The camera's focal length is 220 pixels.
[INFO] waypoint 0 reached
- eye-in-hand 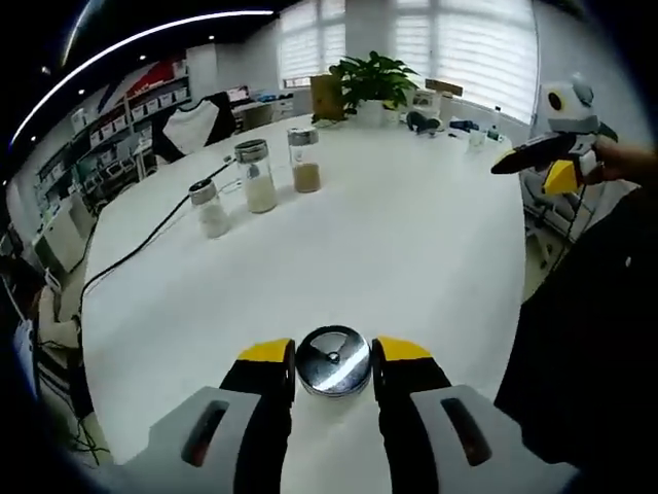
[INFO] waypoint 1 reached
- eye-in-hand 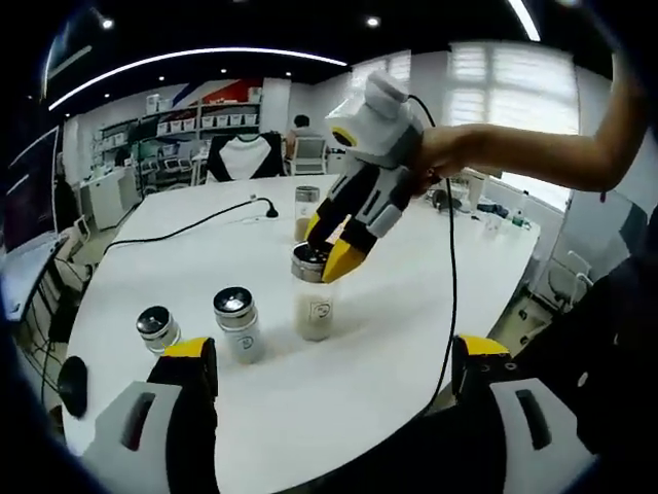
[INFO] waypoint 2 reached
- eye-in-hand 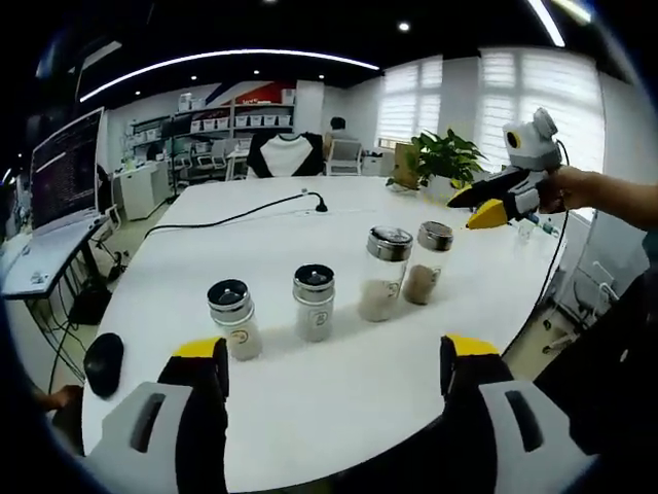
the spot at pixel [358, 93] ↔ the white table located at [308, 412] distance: 5.61 m
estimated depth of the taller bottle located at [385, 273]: 0.25 m
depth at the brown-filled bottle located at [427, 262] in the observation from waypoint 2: 0.29 m
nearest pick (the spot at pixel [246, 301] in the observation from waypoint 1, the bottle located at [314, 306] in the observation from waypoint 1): the spot at pixel [246, 301] in the observation from waypoint 1
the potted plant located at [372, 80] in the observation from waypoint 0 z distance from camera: 0.69 m
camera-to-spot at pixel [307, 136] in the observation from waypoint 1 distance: 2.56 m
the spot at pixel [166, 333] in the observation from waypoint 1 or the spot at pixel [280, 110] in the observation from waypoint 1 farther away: the spot at pixel [280, 110] in the observation from waypoint 1
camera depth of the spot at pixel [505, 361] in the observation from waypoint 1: 0.06 m
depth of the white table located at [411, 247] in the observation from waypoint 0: 0.29 m
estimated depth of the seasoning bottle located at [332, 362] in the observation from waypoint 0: 0.10 m
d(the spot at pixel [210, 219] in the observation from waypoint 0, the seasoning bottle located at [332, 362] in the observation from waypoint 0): 0.30 m
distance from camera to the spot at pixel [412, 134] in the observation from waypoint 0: 0.78 m
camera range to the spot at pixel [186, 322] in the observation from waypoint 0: 0.21 m
